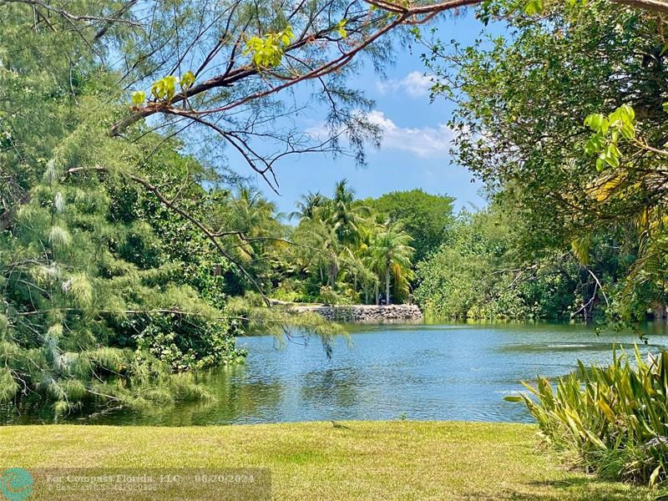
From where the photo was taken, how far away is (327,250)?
404 inches

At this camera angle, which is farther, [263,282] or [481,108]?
[263,282]

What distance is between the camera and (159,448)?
5887 millimetres

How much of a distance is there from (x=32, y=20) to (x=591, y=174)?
6825 mm

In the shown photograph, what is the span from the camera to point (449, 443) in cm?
638

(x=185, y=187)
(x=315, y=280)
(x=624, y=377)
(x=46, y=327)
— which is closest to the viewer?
(x=624, y=377)

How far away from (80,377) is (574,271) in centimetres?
3320

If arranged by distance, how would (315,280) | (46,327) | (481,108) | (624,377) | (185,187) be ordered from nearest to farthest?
(624,377), (481,108), (46,327), (185,187), (315,280)

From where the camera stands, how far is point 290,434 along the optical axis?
6707 millimetres

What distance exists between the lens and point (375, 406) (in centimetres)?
1129

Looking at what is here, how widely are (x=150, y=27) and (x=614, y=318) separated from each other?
7163mm

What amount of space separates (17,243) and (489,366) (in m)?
12.5

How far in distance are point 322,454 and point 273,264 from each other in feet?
25.9

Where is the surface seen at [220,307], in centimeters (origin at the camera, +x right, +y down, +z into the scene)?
(-265, 133, 1467)

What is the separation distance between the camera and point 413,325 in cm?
3700

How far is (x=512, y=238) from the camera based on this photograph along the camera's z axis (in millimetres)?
7473

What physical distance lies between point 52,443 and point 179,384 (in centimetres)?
456

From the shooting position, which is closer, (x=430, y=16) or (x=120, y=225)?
(x=430, y=16)

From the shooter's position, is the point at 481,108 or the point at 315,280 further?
the point at 315,280

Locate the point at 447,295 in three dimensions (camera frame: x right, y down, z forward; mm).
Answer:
(7924, 3106, 43906)

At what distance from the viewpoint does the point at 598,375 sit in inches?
229

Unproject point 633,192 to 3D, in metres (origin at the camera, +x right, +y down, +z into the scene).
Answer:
(2.69, -0.52, 5.67)

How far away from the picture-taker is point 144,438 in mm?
6590
